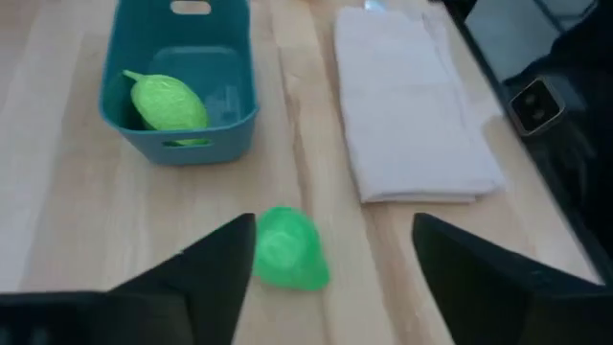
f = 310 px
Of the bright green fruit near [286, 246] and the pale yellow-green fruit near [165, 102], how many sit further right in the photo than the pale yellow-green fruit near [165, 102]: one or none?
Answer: One.
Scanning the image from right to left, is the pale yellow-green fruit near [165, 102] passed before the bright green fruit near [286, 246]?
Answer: No.
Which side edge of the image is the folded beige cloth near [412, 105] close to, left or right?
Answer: Right.
